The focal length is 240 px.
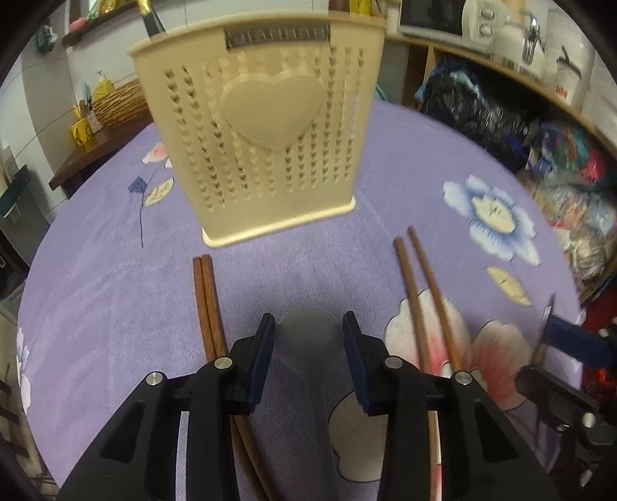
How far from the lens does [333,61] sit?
92mm

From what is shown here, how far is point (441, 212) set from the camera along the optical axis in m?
0.200

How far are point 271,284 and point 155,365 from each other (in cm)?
9.7

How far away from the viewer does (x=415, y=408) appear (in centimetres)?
5.3

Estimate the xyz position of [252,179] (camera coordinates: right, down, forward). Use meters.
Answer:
(-0.036, -0.051, 0.142)

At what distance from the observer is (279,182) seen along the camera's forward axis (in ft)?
0.498

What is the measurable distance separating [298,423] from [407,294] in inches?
4.19

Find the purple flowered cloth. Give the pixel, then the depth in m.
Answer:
(115, 308), 0.137 m

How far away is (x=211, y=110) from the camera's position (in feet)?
0.314

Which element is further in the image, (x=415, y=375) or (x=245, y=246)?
(x=245, y=246)

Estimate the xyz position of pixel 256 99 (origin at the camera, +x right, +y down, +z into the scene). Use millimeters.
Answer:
(-27, -82, 99)

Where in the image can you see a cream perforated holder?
[270,127]

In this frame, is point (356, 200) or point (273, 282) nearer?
point (273, 282)

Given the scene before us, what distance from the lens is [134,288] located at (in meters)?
0.149

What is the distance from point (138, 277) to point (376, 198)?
0.719 ft

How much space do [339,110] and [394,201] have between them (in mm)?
112

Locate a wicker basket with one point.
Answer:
[120, 103]

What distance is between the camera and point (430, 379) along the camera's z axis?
6.9 centimetres

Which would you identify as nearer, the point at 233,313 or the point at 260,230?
the point at 233,313

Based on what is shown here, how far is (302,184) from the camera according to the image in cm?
16.1
